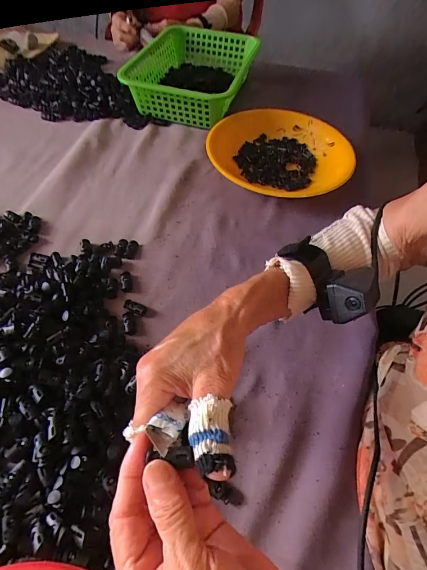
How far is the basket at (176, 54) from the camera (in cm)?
65.9
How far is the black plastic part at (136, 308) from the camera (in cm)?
38.6
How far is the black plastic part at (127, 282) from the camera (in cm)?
40.5
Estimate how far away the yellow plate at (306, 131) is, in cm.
54.2
